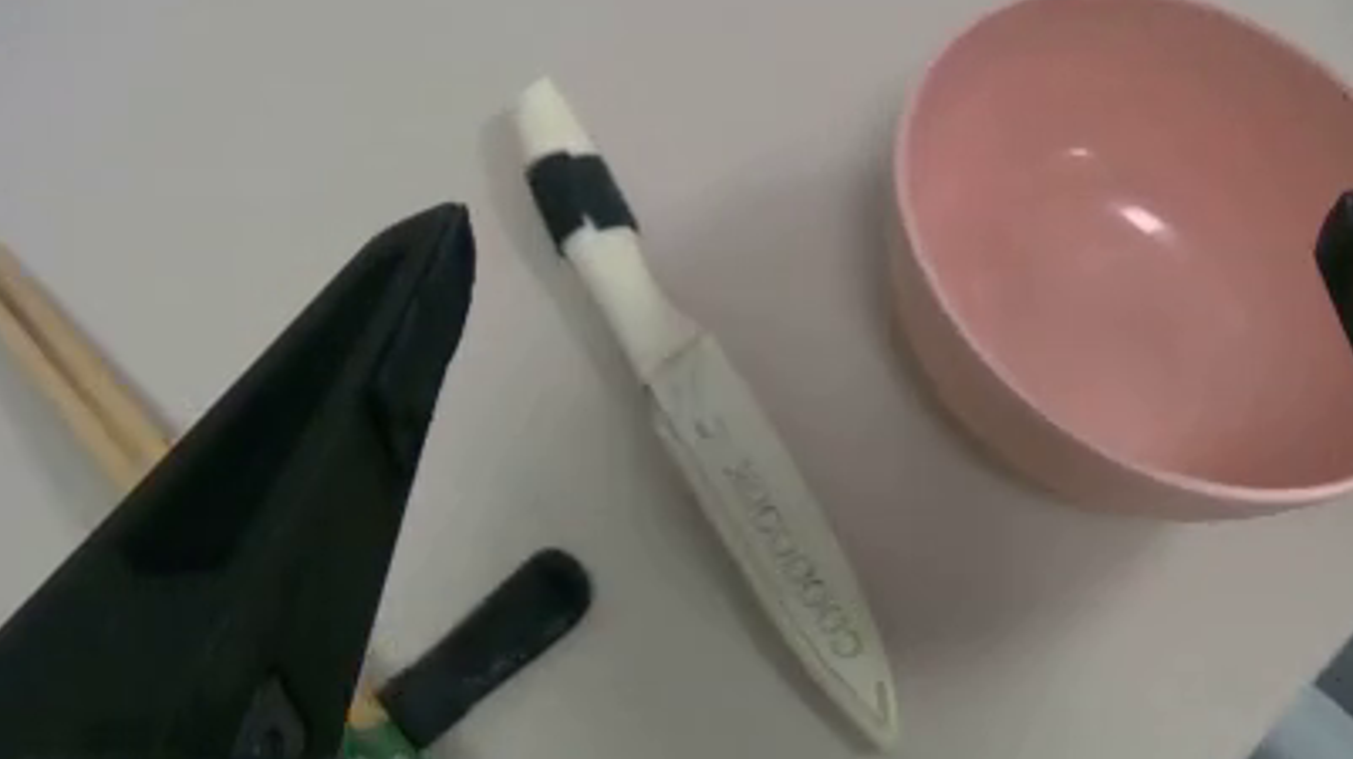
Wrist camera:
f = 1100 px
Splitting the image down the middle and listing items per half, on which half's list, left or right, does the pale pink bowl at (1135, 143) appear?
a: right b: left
a: right

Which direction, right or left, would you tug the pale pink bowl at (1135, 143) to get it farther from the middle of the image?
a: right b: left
a: right

